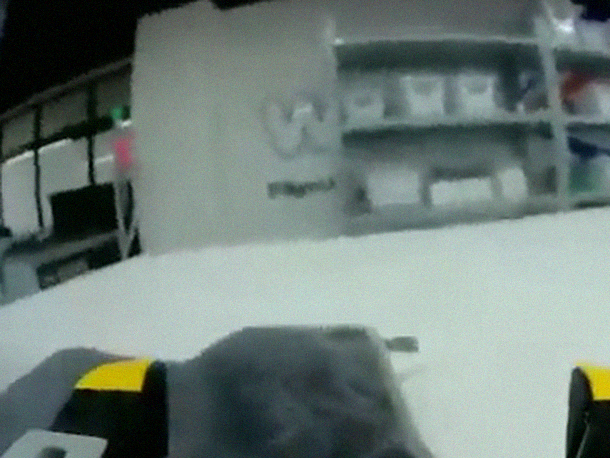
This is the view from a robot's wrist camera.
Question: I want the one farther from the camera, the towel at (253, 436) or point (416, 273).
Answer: Point (416, 273)

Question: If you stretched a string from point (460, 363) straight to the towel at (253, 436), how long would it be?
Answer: 0.19m

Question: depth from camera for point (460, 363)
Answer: 0.26m

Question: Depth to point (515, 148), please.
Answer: 2.48m

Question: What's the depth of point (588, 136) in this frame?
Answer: 2.40m

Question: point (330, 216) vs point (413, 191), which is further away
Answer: Point (330, 216)

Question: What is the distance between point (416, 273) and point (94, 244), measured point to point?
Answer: 2.49m

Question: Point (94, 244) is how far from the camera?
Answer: 2.32m

